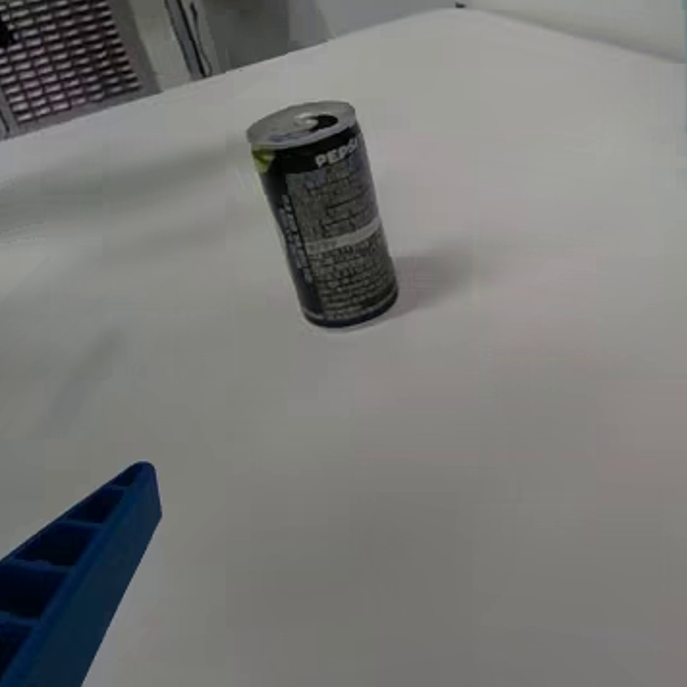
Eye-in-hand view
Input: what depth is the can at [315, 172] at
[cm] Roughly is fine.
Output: About 34 cm.
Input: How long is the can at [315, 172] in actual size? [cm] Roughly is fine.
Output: About 11 cm.
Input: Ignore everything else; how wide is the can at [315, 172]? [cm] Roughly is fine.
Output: About 5 cm.
